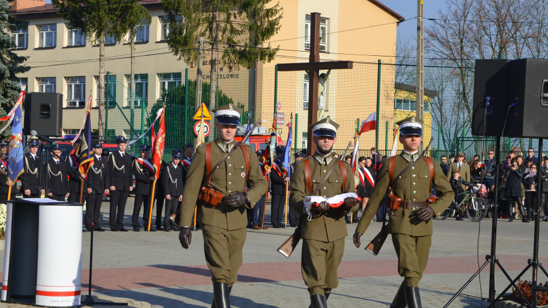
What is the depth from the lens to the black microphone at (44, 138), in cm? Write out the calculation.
Opposite edges: (30, 131), (54, 143)
Physical size across the line of sight ≈ 37.4 cm
Size in the image = √((54 − 30)² + (143 − 131)²) = 27 px
Focal length ≈ 760 px
Distance = focal length × physical size ÷ size in the image = 760 × 37.4 ÷ 27 = 1052.7 cm
